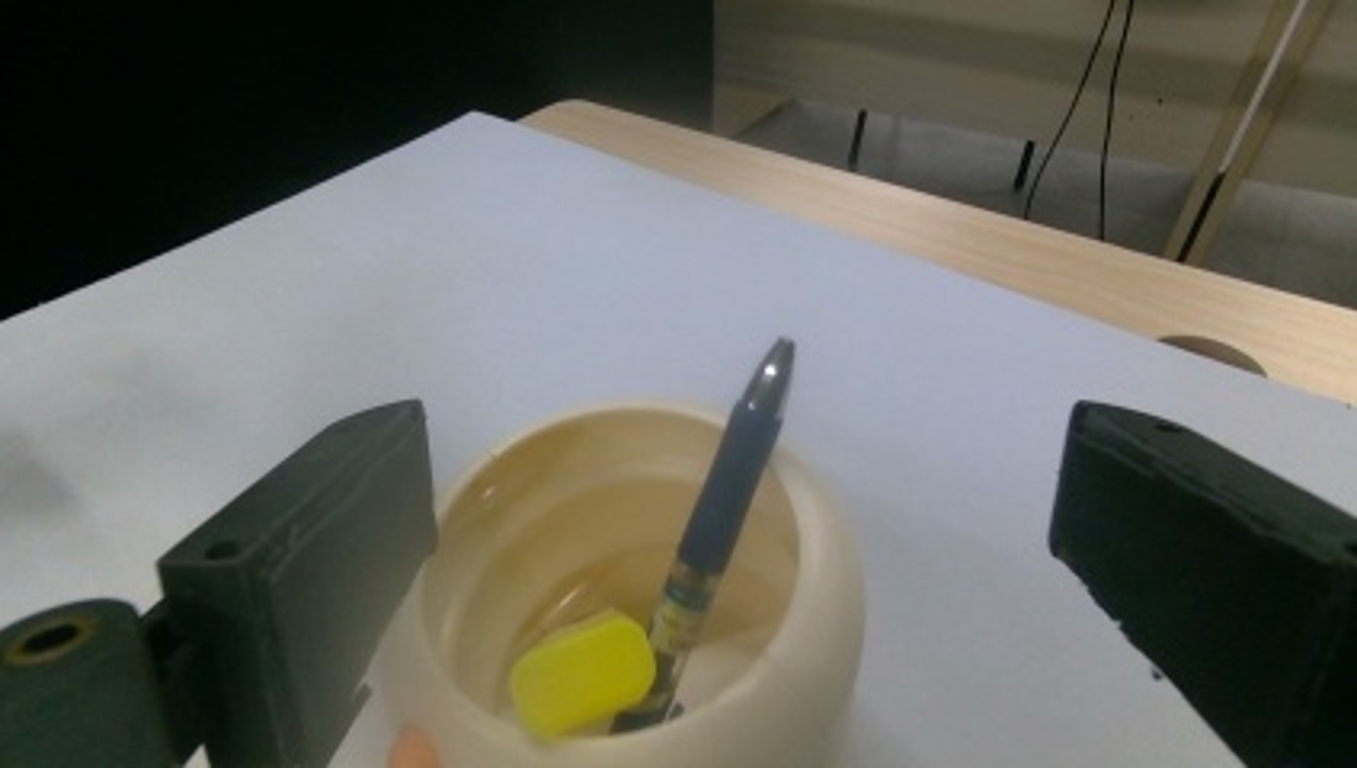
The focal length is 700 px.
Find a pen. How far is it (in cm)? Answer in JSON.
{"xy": [708, 539], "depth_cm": 15.0}
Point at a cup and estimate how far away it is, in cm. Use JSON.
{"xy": [568, 510], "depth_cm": 18.6}
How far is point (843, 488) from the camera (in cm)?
26.7
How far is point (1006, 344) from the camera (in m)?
0.316
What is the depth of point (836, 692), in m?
0.128
